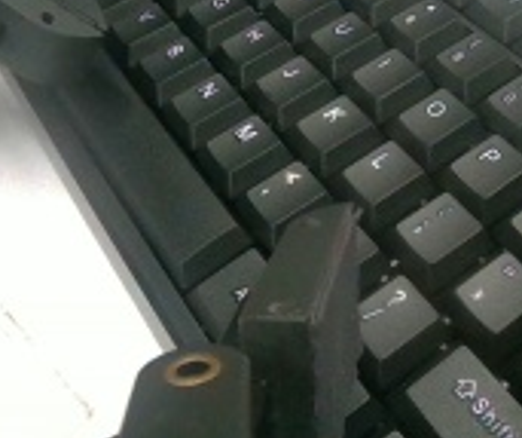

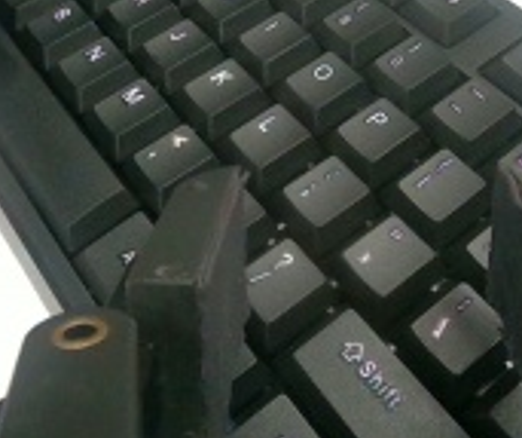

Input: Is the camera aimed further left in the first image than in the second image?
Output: yes
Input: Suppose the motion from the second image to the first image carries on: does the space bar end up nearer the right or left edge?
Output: right
